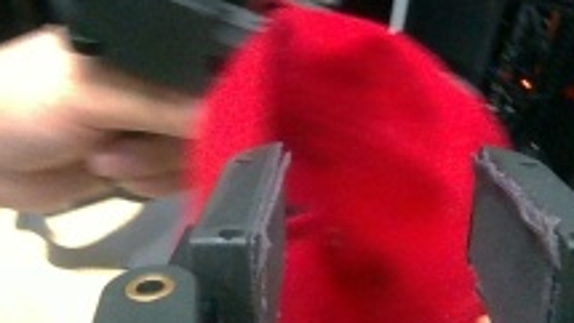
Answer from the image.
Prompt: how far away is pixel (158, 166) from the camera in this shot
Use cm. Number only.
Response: 20.8

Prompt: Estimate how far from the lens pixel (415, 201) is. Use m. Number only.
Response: 0.164

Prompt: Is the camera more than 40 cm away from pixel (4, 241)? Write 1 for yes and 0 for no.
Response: 1

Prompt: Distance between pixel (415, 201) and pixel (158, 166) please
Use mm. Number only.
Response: 93

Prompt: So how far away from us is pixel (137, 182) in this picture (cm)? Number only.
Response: 21.3

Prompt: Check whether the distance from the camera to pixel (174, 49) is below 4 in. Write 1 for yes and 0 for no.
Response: 0

